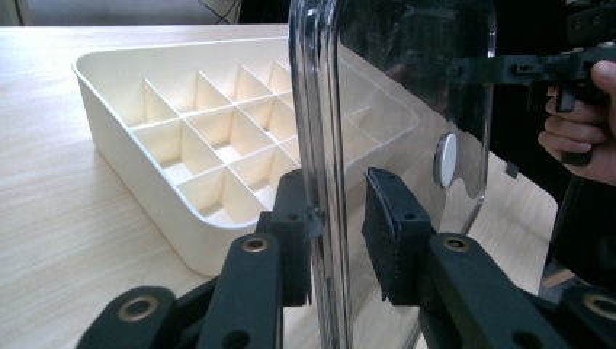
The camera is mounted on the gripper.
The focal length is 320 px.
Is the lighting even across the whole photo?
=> No, the tabletop on the left is bright while the background at the upper right is very dark.
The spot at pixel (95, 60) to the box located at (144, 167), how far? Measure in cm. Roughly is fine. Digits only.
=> 11
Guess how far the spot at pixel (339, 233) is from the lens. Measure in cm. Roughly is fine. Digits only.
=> 9
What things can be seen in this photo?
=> Divided cream tray, clear plastic item, black gripper fingers, wooden table, a hand holding a black device
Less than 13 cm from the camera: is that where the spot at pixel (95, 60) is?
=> No
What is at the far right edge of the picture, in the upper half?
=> A hand gripping a black device
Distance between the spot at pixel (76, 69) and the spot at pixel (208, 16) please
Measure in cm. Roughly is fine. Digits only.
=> 203
